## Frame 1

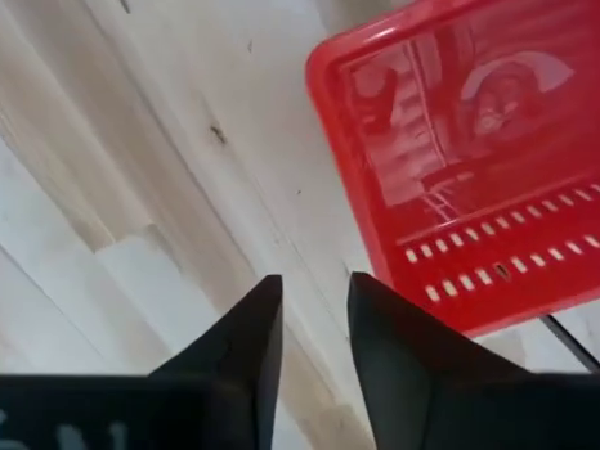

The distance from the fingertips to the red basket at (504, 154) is 15.7 cm.
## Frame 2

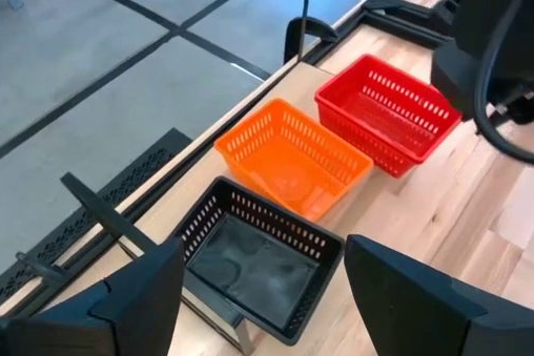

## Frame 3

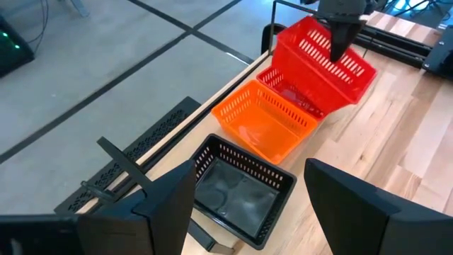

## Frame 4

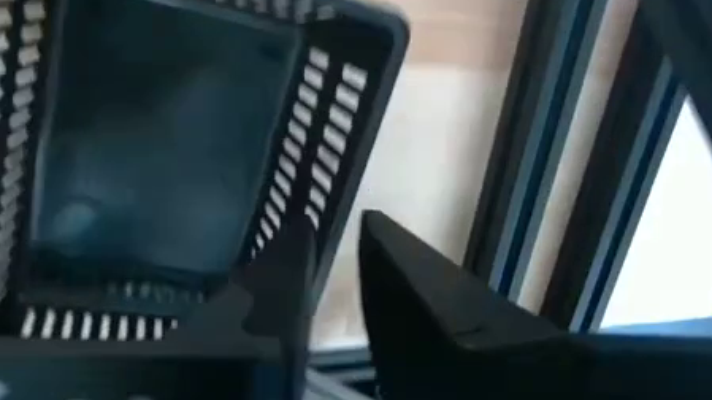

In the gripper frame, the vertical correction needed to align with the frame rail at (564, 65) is 1.4 cm up.
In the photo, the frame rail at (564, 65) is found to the right of the gripper.
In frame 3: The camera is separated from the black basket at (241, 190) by 39.4 cm.
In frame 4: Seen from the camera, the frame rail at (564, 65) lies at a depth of 20.9 cm.
